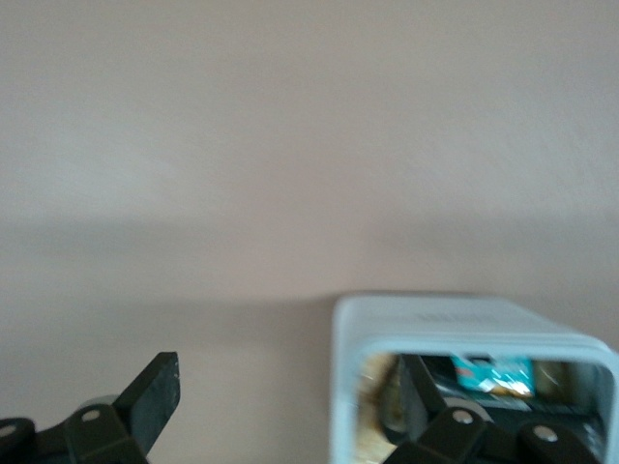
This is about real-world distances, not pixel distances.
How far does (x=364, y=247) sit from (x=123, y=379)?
0.236 meters

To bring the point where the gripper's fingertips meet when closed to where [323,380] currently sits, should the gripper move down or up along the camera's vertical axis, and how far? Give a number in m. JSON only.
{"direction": "down", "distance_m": 0.061}

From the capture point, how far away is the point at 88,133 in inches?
11.97

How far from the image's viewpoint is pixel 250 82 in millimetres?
298

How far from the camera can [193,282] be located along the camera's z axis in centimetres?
31.3

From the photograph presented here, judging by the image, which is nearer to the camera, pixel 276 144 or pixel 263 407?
pixel 276 144

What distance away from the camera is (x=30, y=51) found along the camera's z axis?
29.9cm

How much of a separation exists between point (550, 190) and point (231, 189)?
0.849ft

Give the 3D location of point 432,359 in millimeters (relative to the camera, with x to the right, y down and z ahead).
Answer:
(74, 75, 229)

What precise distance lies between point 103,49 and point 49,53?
0.043m

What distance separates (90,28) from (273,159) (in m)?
0.178

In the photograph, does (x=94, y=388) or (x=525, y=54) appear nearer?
(x=525, y=54)

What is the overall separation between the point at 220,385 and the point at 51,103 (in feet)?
0.890

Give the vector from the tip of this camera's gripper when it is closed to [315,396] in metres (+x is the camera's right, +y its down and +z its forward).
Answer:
(0.013, 0.075, 0.156)

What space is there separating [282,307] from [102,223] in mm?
166

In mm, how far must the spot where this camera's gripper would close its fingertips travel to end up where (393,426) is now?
113

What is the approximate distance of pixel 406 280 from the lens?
0.309m

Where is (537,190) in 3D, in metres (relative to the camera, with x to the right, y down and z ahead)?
(0.182, -0.037, 0.301)

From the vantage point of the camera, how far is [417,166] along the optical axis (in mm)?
301

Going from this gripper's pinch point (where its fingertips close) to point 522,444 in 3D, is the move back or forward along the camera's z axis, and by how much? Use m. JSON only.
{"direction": "back", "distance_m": 0.069}

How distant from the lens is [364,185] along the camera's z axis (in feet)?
0.994

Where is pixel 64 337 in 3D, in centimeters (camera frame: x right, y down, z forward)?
(-21.4, 8.8, 32.0)

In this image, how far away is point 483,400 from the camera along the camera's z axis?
21.0 centimetres

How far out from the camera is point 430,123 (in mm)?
298
